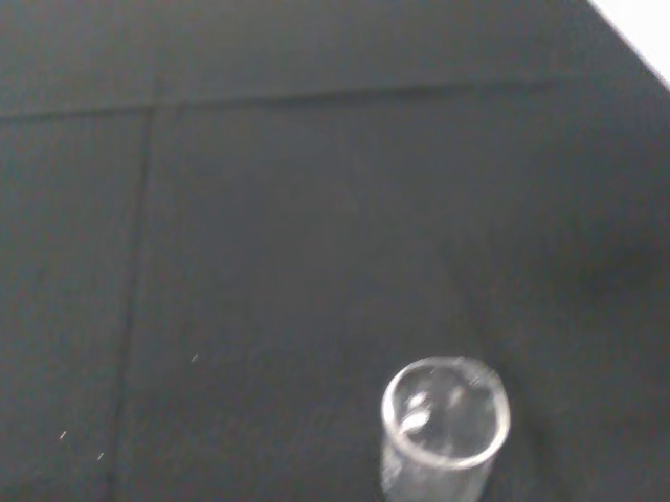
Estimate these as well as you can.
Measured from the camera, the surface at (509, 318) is 43.8 cm away.
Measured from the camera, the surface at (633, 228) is 50.4 cm away.
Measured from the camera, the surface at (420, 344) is 42.1 cm away.
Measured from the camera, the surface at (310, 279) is 46.1 cm away.
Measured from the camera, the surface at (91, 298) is 44.6 cm away.
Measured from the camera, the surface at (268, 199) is 52.4 cm away.
